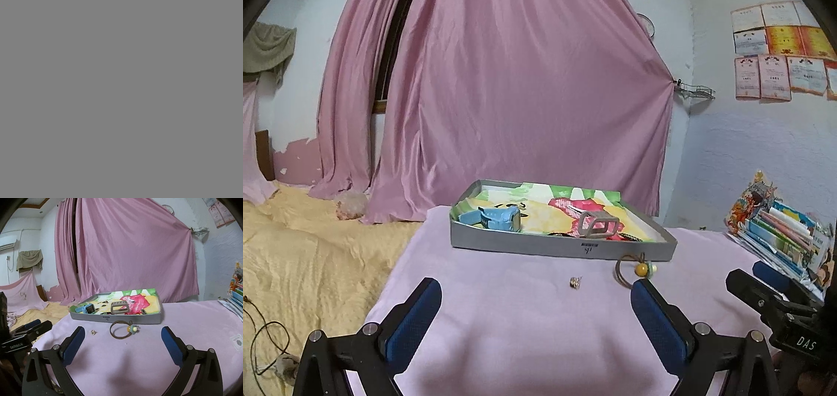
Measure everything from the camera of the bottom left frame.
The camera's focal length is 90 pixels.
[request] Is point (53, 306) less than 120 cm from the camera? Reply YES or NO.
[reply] NO.
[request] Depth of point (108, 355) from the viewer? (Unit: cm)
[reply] 17.3 cm.
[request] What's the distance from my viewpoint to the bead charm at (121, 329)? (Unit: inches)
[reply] 10.0 in.
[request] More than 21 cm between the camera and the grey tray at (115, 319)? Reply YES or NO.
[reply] YES.
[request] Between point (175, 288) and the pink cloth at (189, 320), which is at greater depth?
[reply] Point (175, 288).
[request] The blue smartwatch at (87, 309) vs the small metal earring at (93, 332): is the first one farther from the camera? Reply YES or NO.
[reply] YES.
